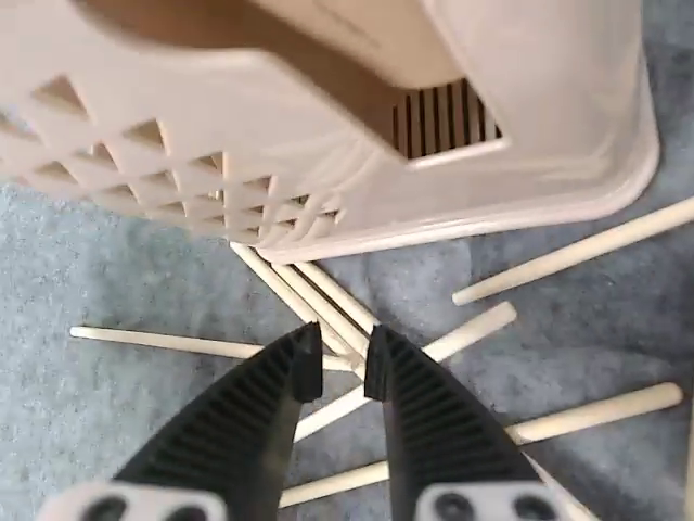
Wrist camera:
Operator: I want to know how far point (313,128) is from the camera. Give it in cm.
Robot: 9.5 cm
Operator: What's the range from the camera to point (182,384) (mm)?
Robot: 226 mm
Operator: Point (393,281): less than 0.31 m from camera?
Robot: yes
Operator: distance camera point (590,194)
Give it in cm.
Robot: 13.8 cm
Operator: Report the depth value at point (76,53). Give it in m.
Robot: 0.071 m
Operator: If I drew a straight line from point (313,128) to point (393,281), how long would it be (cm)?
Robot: 8.9 cm
